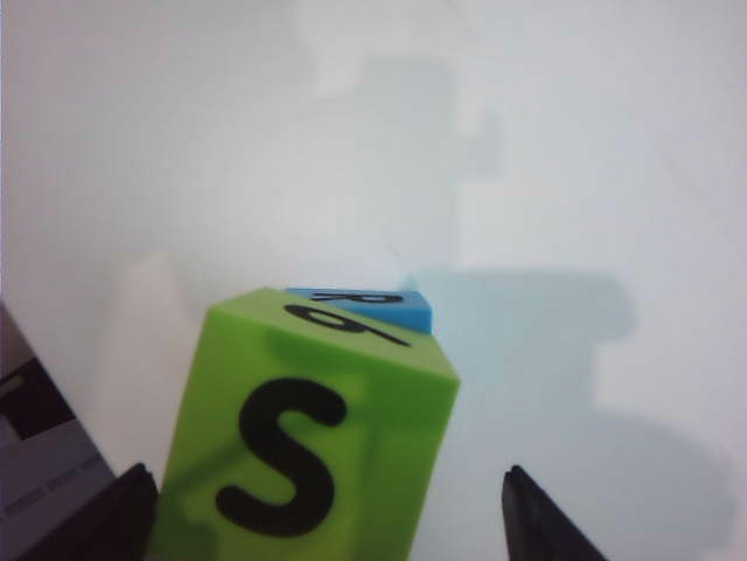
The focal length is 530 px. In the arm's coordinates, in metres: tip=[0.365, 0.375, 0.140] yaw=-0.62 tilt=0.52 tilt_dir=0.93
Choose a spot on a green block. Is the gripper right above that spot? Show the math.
Green block: at (315, 409)
Where the gripper would land: (334, 467)
Gap right in the image ≈ -0.004 m
Gap up in the image ≈ 0.012 m
Image right, in the arm's axes = (cos(yaw), sin(yaw)) = (cos(-0.62), sin(-0.62)) = (0.814, -0.581)
Image up, in the arm's axes = (-sin(yaw), cos(yaw)) = (0.581, 0.814)
Move = gap right * image right + gap up * image up = -0.004 * (0.814, -0.581) + 0.012 * (0.581, 0.814) = (0.004, 0.012) m
New position = tip + move = (0.365, 0.375) + (0.004, 0.012) = (0.369, 0.387) m
Length of the move = sqrt(0.004^2 + 0.012^2) = 0.013 m
Lined up (within 0.02 m)? 0.013 < 0.02, so yes
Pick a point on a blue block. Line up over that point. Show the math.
Blue block: at (405, 309)
Where the gripper would land: (334, 467)
Gap right in the image ≈ 0.017 m
Gap up in the image ≈ 0.027 m
Image right, in the arm's axes = (cos(yaw), sin(yaw)) = (cos(-0.62), sin(-0.62)) = (0.814, -0.581)
Image up, in the arm's axes = (-sin(yaw), cos(yaw)) = (0.581, 0.814)
Move = gap right * image right + gap up * image up = 0.017 * (0.814, -0.581) + 0.027 * (0.581, 0.814) = (0.030, 0.012) m
New position = tip + move = (0.365, 0.375) + (0.030, 0.012) = (0.395, 0.387) m
Length of the move = sqrt(0.030^2 + 0.012^2) = 0.032 m
Lined up to begin with (within 0.02 m)? 0.032 >= 0.02, so no
